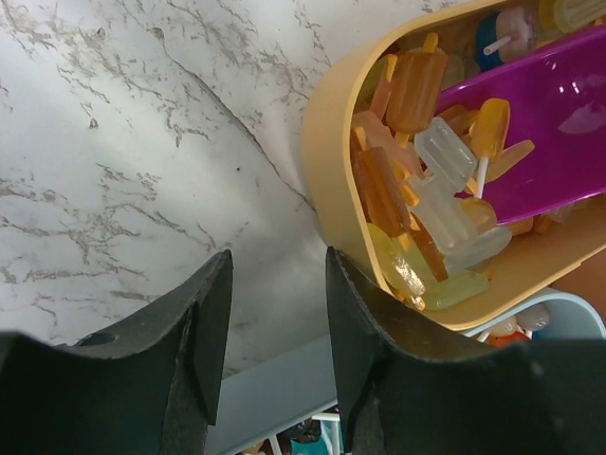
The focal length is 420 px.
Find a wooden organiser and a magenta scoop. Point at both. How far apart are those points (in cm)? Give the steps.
Wooden organiser: at (535, 259), depth ≈ 16.2 cm
Magenta scoop: at (558, 89), depth ≈ 15.9 cm
Offset across the image ≈ 6.7 cm
Depth offset = 16.2 - 15.9 = 0.3 cm
Straight-line distance = sqrt(offset across the image^2 + depth offset^2) = sqrt(6.7^2 + 0.3^2) = 6.7 cm
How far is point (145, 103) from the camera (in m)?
0.139
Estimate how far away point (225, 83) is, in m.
0.146
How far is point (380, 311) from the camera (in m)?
0.089
